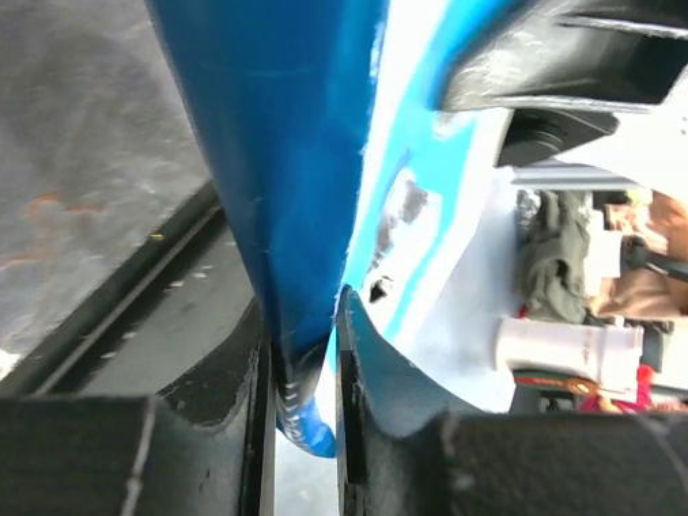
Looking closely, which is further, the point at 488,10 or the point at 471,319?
the point at 471,319

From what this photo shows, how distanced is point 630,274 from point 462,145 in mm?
1436

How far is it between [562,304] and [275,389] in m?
0.745

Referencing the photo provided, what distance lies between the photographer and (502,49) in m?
0.136

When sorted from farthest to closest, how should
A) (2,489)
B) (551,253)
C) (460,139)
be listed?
(551,253), (460,139), (2,489)

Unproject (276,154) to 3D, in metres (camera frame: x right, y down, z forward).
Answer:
(-0.009, -0.013, 0.067)

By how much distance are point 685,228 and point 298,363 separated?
4.707 feet

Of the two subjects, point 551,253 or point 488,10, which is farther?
point 551,253

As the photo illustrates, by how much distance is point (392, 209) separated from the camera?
0.170m

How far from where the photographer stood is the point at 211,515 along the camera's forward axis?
61 mm

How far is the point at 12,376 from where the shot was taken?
7.11 inches

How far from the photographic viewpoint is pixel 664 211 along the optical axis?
51.69 inches

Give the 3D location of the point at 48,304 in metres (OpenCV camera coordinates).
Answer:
(-0.108, 0.017, 0.189)

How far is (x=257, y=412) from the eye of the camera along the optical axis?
92 mm

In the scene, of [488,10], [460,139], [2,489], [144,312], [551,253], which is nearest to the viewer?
[2,489]

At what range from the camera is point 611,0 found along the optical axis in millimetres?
147

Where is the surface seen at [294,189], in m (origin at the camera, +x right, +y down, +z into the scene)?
(-0.007, -0.009, 0.073)

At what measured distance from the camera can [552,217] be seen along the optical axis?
0.801m

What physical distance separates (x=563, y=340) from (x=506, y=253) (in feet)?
0.443

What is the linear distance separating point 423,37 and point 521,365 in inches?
25.28

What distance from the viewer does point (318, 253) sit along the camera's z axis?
0.285 ft

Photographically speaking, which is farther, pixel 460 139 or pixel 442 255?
pixel 442 255

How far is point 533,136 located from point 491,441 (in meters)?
0.325
